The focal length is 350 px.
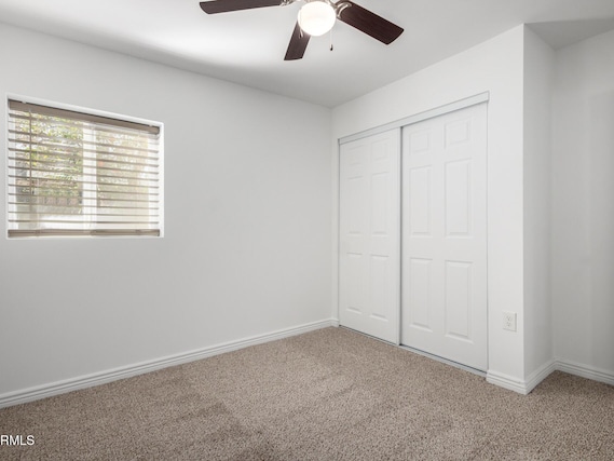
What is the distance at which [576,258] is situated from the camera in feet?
8.12

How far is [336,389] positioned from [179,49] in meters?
2.57

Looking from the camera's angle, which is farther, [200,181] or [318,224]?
[318,224]

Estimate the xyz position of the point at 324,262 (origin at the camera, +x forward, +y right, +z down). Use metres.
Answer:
(3.68, 0.18, 0.34)

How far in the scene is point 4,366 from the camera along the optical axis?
2.08 m

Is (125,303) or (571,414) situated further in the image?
(125,303)

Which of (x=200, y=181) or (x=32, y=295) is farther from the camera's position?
(x=200, y=181)

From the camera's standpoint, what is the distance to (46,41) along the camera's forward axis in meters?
2.21

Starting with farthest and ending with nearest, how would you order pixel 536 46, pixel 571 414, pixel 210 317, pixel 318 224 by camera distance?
pixel 318 224
pixel 210 317
pixel 536 46
pixel 571 414

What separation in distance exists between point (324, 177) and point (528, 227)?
196 centimetres

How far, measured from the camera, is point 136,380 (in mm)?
2438

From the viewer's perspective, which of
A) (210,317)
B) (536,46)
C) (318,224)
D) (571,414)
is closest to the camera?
(571,414)

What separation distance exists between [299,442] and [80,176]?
2.22 meters

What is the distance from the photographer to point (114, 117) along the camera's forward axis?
249cm

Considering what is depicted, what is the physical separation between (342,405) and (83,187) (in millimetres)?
2270

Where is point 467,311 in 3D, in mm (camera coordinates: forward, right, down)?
(2619, 1211, 609)

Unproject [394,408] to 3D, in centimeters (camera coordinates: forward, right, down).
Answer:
(204, 51, 105)

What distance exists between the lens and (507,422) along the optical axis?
189cm

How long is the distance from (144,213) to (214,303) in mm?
928

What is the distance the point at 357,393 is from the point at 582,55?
2.78 metres

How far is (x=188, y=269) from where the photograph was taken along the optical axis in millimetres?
2779

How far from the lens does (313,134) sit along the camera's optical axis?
11.7 ft

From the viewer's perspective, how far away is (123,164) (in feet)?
8.47
